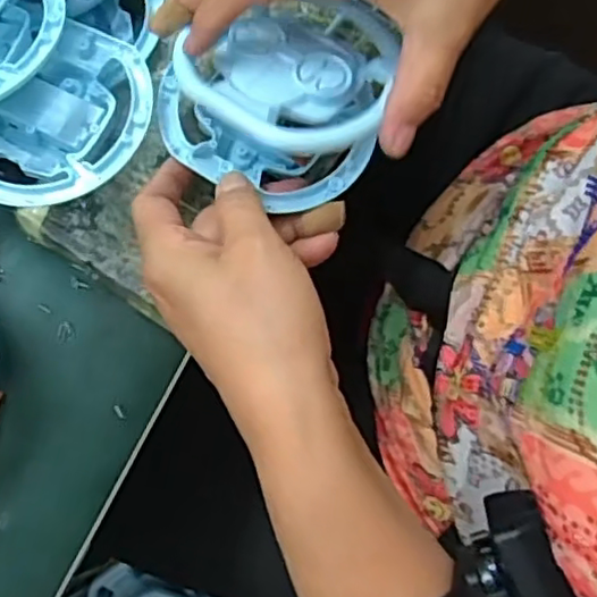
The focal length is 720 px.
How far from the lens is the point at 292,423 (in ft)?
0.872

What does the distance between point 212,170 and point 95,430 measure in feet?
0.458

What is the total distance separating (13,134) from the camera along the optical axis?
0.331 m

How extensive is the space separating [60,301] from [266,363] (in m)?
0.145

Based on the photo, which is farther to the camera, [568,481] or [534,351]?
[534,351]

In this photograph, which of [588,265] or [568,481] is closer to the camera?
[568,481]

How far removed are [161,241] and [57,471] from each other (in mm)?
136

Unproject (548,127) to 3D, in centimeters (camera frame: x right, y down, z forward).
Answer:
(15.3, -10.9, 47.6)

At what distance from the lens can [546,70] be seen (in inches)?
22.11

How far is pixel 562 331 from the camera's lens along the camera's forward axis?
25.0cm

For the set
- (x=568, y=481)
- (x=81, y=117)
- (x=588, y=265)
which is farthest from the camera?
(x=81, y=117)

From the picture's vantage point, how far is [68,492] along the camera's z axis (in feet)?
1.132

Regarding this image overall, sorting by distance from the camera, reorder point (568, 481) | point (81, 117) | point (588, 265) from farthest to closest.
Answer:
point (81, 117)
point (588, 265)
point (568, 481)

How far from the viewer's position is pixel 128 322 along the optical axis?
36.1 centimetres

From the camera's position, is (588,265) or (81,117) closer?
(588,265)

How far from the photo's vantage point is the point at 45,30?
0.299 metres

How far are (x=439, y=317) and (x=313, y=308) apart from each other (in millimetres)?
161

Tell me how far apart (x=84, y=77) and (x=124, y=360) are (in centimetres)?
14.5

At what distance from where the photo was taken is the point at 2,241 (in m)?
0.363

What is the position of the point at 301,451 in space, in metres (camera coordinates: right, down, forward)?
(-0.001, 0.053, 0.266)

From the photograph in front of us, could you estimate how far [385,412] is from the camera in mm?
465

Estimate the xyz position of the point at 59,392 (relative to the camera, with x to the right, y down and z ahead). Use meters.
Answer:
(-0.120, 0.047, 0.349)

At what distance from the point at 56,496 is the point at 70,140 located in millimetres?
172
